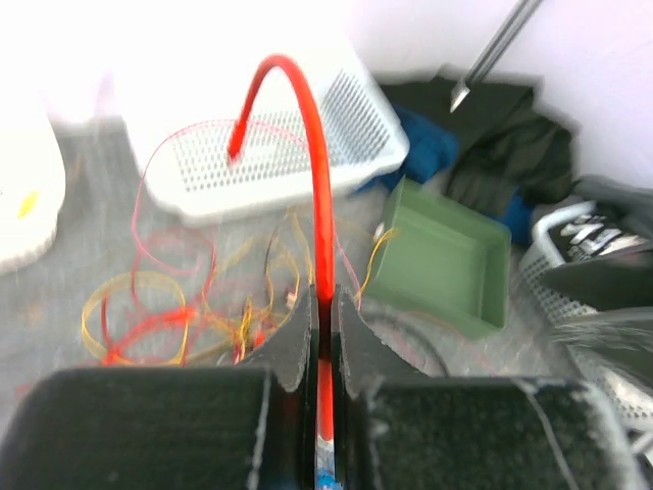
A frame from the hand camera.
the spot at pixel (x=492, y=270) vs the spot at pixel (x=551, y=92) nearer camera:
spot at pixel (x=492, y=270)
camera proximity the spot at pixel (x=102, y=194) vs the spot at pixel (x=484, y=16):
spot at pixel (x=102, y=194)
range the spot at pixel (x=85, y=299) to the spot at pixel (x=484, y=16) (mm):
824
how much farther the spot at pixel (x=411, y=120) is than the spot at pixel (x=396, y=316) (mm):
101
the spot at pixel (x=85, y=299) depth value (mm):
459
